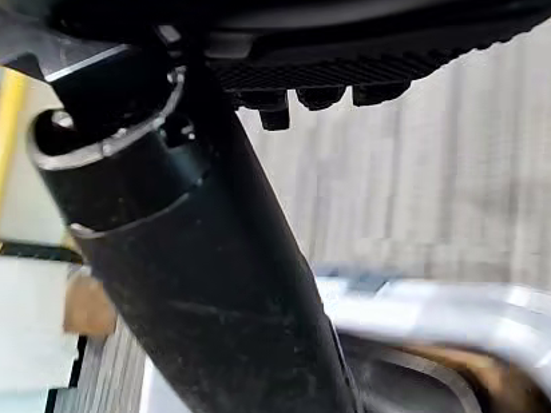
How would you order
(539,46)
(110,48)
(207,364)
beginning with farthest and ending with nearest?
(539,46) > (207,364) > (110,48)

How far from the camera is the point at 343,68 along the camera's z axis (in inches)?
2.69

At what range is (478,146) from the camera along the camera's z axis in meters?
0.656

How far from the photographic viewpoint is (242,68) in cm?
6.7

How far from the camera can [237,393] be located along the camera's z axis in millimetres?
83

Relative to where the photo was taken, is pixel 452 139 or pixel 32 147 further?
pixel 452 139

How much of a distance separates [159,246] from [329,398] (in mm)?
55

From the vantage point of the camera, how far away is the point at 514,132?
61.5 centimetres

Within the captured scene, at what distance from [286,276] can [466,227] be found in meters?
0.656

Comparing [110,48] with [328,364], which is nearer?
[110,48]

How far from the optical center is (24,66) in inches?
2.33

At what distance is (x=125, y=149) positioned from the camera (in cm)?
5.7

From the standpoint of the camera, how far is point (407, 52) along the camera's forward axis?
0.213 ft

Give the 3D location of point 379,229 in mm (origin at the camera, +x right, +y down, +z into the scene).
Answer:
(200, 44, 793)

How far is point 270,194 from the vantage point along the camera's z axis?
80 mm

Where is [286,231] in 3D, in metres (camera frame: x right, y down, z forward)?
(0.002, 0.005, 0.082)

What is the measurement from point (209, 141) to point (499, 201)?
0.659 meters

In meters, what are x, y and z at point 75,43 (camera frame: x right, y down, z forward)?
(-0.029, -0.024, 0.057)

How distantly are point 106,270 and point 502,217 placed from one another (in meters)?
0.661

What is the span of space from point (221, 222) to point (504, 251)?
648 millimetres

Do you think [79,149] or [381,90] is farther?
[381,90]

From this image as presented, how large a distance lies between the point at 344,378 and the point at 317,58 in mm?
76

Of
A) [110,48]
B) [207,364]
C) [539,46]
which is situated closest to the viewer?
[110,48]
